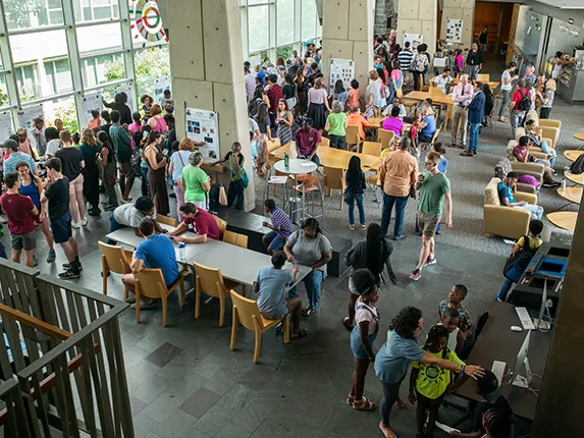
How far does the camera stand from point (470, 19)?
21.9m

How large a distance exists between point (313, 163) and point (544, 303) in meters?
4.66

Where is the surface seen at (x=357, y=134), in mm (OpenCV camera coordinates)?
(1362, -1757, 11730)

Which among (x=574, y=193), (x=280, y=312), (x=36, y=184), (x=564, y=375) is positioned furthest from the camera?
(x=574, y=193)

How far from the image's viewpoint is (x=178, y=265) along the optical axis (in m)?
6.80

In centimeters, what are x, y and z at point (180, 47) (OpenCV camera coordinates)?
(-183, -283, 924)

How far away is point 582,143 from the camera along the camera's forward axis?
13.3 metres

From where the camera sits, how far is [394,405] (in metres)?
5.38

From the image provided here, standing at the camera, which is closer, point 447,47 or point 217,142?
point 217,142

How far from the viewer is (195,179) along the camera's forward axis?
25.8 feet

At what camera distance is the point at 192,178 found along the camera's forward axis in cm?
786

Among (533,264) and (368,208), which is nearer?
(533,264)

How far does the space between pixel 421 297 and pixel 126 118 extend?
21.7 feet

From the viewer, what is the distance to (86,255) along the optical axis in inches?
320

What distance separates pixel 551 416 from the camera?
13.4 ft

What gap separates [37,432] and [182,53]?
735 centimetres

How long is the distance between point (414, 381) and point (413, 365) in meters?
0.22

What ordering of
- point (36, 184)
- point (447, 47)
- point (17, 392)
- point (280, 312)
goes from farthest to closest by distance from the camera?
point (447, 47)
point (36, 184)
point (280, 312)
point (17, 392)

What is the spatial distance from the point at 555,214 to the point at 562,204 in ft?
6.02

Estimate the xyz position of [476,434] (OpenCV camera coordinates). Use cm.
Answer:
(139, 162, 424)

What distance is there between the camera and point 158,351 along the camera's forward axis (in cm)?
612

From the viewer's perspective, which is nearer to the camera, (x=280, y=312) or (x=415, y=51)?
(x=280, y=312)

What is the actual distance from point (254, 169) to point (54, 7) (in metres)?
4.88
